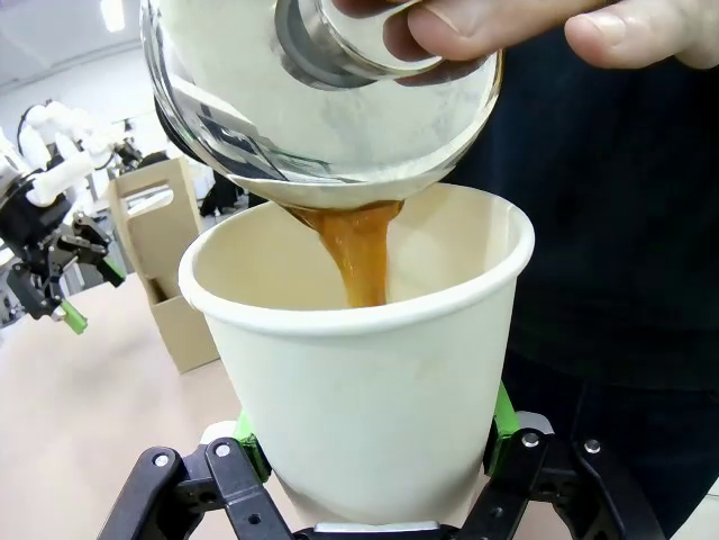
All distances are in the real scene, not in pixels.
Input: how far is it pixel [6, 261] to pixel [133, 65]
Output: around 477.8 cm
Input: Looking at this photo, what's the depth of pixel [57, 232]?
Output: around 36.8 cm
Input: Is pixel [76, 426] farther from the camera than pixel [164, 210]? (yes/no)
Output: no
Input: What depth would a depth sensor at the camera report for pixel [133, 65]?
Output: around 481.1 cm
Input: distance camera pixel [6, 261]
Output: around 149.8 cm
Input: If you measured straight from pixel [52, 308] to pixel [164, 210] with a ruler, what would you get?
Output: around 18.0 cm
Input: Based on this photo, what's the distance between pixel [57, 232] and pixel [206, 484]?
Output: around 42.1 cm
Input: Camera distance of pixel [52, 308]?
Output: around 33.9 cm
